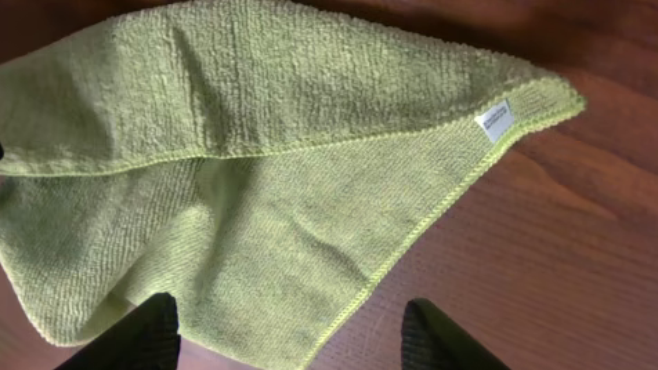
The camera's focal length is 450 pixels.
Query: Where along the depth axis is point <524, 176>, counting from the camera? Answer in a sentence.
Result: It's roughly 19.8 centimetres from the lens.
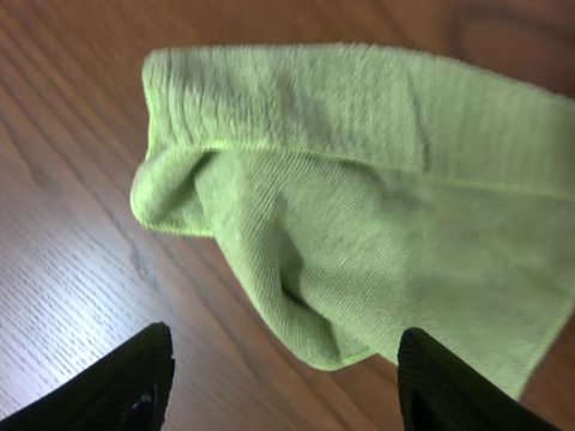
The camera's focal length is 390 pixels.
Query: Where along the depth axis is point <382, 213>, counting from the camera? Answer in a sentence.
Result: It's roughly 22.6 centimetres from the lens.
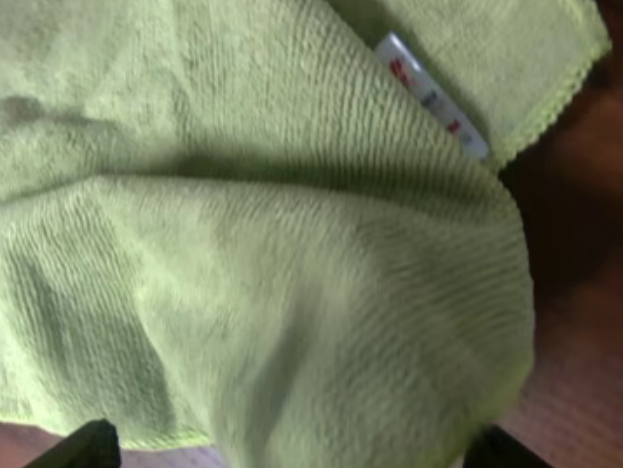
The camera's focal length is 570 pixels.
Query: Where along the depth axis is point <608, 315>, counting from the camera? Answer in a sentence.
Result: It's roughly 13.3 centimetres from the lens.
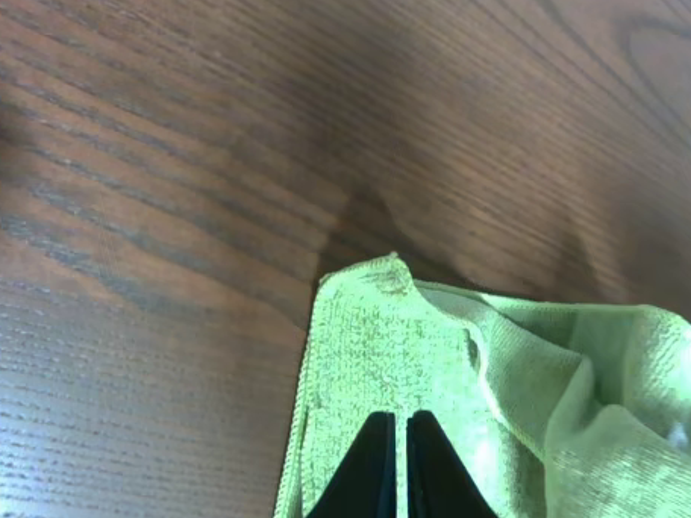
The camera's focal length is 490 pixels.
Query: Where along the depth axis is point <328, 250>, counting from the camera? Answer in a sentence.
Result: It's roughly 22.1 centimetres from the lens.
